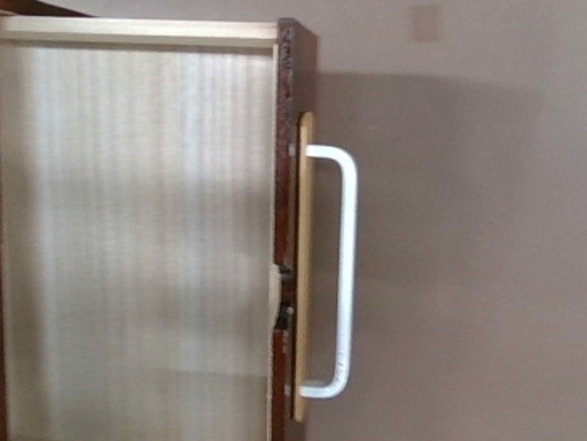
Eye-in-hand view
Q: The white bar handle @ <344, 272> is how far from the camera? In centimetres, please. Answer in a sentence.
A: From the viewpoint of this photo, the white bar handle @ <344, 272> is 42.0 centimetres away.
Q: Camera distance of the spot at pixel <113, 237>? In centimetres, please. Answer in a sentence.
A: In this image, the depth of the spot at pixel <113, 237> is roughly 44.7 centimetres.
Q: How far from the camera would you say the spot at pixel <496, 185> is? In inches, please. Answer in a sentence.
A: The spot at pixel <496, 185> has a depth from the camera of 19.4 inches.
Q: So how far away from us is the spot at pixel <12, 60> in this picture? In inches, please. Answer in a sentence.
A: From the viewpoint of this photo, the spot at pixel <12, 60> is 16.2 inches away.
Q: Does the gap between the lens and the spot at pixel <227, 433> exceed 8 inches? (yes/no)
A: Yes
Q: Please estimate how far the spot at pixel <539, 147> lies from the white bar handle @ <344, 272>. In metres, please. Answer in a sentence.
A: The vector from the spot at pixel <539, 147> to the white bar handle @ <344, 272> has a length of 0.194 metres.
